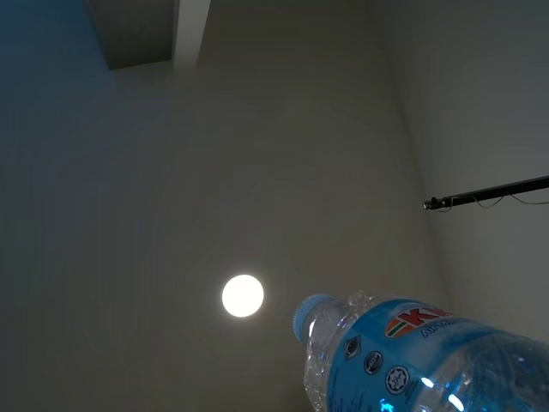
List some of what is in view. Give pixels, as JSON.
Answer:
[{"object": "round lamp", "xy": [242, 296]}]

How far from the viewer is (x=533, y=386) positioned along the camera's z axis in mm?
68

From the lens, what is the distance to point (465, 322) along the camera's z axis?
0.08m
